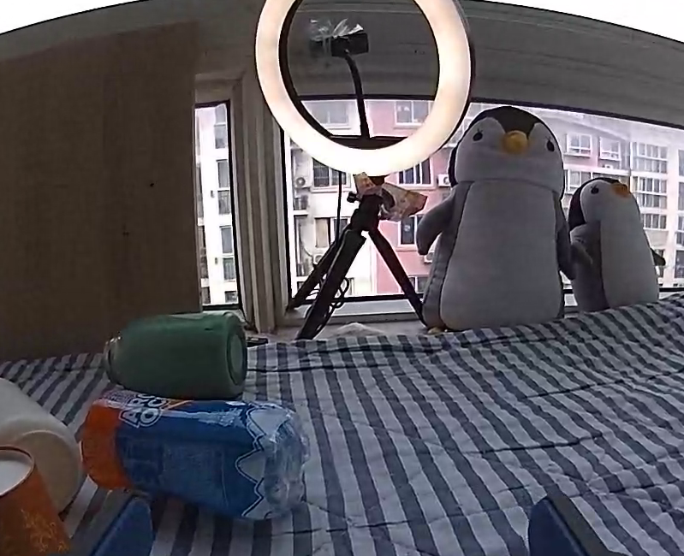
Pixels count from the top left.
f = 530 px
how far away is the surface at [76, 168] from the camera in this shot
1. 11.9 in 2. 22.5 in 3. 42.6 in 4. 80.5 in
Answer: 2
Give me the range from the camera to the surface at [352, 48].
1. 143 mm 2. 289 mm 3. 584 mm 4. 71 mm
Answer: 3
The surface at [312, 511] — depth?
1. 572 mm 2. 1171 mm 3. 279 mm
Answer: 3
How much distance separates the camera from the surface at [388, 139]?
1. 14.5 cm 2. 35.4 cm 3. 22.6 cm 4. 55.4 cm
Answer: 4
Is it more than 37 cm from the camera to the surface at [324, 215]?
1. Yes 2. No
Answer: 1
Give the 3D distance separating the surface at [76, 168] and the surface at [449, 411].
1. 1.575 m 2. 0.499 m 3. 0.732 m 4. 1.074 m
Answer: 2
